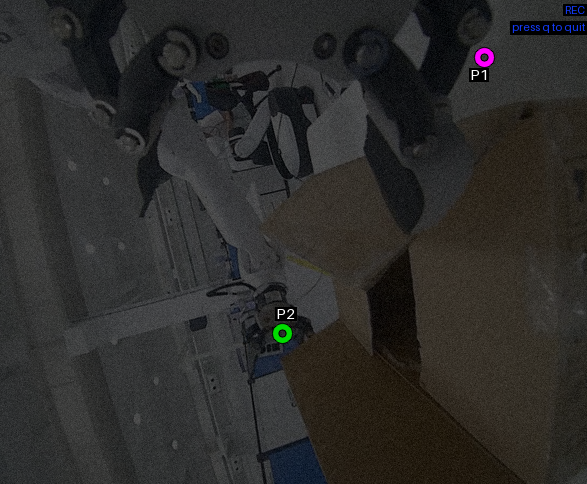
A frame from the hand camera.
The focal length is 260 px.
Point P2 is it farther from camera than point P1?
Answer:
Yes.
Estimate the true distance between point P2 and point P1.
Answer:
Somewhere around 0.45 m.
